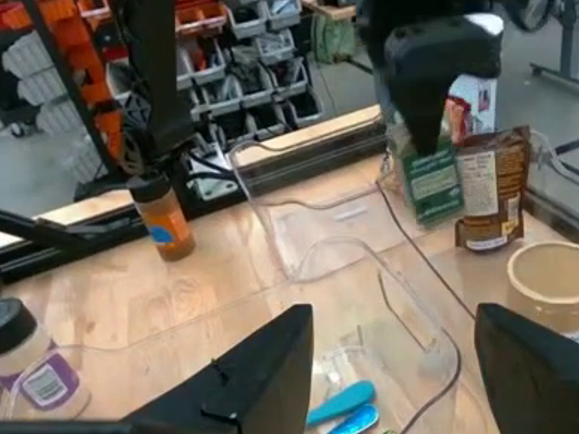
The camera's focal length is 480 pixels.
**Quick one: fingertip distance to the tan cup? [millimetres]**
227 mm.

